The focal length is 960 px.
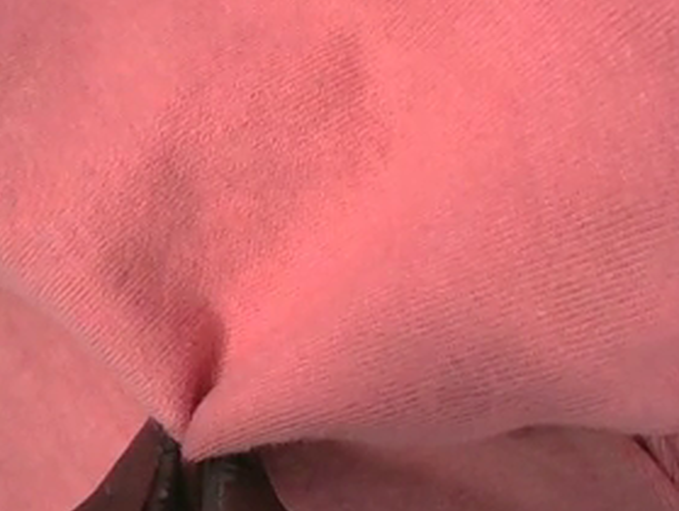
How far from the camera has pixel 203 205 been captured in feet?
0.406

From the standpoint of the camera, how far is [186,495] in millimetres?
114

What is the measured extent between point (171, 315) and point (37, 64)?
1.62 inches

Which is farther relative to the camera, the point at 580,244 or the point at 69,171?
the point at 69,171

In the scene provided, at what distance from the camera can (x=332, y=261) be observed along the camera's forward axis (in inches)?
4.50

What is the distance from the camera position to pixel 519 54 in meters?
0.101

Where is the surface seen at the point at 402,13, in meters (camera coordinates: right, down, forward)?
(0.007, -0.027, 0.111)

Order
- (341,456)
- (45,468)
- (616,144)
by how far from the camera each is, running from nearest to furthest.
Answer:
(616,144) < (341,456) < (45,468)

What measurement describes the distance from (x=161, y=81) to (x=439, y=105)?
0.128 ft

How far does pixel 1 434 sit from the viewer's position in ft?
0.553

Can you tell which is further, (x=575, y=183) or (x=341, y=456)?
(x=341, y=456)

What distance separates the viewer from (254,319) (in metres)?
0.121

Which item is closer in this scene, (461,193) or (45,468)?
(461,193)

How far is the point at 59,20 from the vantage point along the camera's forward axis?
133 millimetres

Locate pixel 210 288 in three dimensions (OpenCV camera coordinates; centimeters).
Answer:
(-1.7, 0.4, 12.5)

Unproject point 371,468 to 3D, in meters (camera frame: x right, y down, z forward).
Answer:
(0.004, 0.027, 0.123)

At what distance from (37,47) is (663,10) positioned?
0.083 metres

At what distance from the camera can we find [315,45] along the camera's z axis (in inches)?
4.65

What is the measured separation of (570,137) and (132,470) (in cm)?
6.3

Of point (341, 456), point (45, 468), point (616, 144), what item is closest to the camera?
point (616, 144)

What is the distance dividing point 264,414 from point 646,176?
0.165ft

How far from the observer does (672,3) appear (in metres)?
0.091

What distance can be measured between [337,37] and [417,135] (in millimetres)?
17
